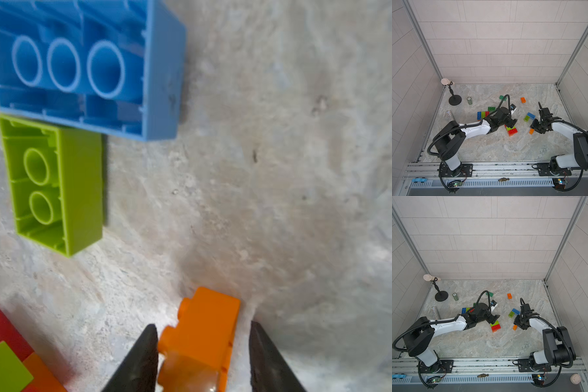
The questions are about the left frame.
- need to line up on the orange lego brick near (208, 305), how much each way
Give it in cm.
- Right: 0.3 centimetres / up: 1.3 centimetres.
